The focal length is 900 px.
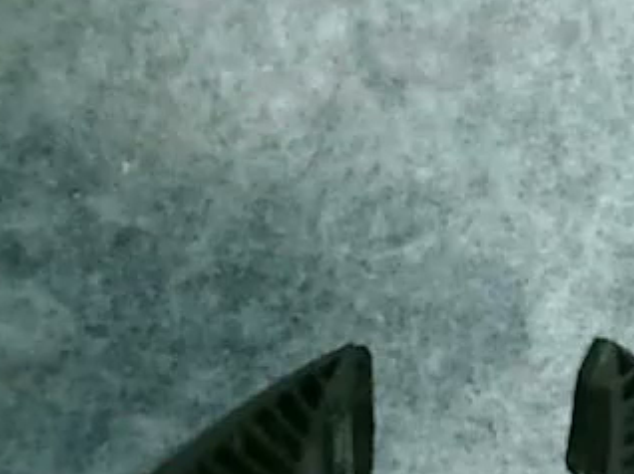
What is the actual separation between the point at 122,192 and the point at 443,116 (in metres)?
0.050

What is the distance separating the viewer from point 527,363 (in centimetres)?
13.8

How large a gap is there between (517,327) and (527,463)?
0.068 ft

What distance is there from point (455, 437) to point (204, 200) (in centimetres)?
5.2

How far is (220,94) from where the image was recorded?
0.139 metres

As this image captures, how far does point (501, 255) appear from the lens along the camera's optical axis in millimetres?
139

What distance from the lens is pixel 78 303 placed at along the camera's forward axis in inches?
5.36

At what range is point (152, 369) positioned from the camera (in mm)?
136

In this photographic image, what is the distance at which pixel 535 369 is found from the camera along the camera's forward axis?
0.452 ft

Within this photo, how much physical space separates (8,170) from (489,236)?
72mm

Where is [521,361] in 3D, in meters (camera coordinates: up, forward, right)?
(-0.020, 0.138, 0.032)

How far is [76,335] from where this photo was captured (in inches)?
5.34

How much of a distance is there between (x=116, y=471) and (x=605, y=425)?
6.9cm

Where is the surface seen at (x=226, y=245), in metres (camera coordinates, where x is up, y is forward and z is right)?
(-0.001, 0.138, -0.013)

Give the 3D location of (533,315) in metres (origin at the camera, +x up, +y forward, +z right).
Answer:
(-0.012, 0.139, 0.034)

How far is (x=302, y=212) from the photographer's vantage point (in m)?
0.138

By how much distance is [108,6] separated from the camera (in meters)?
0.139
